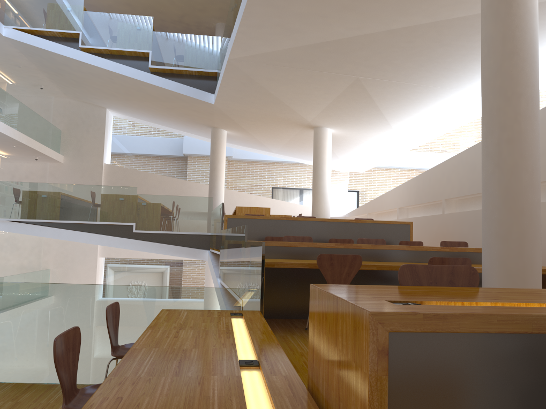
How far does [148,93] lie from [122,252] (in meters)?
5.37

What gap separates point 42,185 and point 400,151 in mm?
7887

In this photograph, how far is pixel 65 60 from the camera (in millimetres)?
10474

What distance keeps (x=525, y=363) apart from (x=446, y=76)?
6.54m

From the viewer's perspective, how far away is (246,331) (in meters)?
2.97

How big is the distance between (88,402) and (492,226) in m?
3.22

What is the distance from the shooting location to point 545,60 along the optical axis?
6.17 m

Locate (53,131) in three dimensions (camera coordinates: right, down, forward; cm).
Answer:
(-625, -208, 1352)

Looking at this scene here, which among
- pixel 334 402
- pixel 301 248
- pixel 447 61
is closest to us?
pixel 334 402

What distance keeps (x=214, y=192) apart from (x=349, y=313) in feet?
38.3

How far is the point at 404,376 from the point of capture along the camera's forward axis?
1.17 metres

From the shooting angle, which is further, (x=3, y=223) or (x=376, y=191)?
(x=376, y=191)

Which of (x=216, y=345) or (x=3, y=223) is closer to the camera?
(x=216, y=345)

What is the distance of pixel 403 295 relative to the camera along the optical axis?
157 cm

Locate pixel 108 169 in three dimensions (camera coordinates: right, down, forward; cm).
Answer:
(-498, -105, 1439)

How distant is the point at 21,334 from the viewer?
3.69 meters

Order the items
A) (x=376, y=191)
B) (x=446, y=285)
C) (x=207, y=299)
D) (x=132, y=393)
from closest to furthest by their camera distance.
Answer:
(x=132, y=393) → (x=446, y=285) → (x=207, y=299) → (x=376, y=191)

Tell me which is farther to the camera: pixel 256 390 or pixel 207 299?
pixel 207 299

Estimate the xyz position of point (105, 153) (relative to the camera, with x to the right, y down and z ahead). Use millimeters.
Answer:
(-5105, -1558, 14469)

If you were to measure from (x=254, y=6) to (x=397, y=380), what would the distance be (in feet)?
16.2

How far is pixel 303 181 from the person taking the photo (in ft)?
50.2

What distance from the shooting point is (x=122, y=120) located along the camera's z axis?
48.5 ft

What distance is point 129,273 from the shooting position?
1446cm
